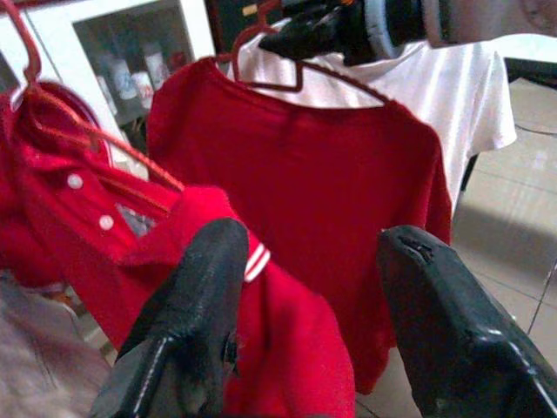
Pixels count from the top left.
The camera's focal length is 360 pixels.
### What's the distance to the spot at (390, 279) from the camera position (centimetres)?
9.0

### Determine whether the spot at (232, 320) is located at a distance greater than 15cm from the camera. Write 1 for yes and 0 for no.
0

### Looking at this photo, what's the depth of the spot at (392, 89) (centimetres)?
51.6

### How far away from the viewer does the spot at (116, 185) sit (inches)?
11.8

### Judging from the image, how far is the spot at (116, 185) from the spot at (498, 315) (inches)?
11.8

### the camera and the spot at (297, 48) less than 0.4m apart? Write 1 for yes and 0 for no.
1

